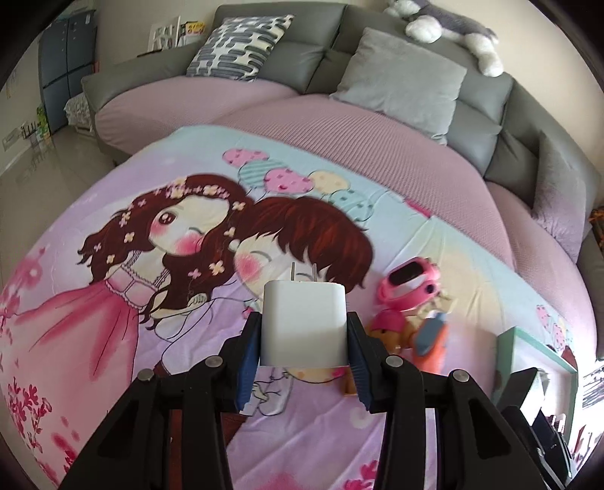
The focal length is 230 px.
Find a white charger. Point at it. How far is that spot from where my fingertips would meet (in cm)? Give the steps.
Where the fingertips would meet: at (300, 320), depth ~ 13.1 cm
White charger: at (302, 313), depth ~ 10.3 cm
Ahead = object depth - fingertip depth = 10.3 - 13.1 = -2.8 cm
Right of the fingertips ~ 0.1 cm
Down from the fingertips ~ -1.0 cm
Total distance = sqrt(ahead**2 + right**2 + down**2) = sqrt((-2.8)**2 + 0.1**2 + (-1.0)**2) = 3.0 cm
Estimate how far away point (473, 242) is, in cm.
31.2
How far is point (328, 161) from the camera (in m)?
0.359
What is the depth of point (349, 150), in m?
0.397
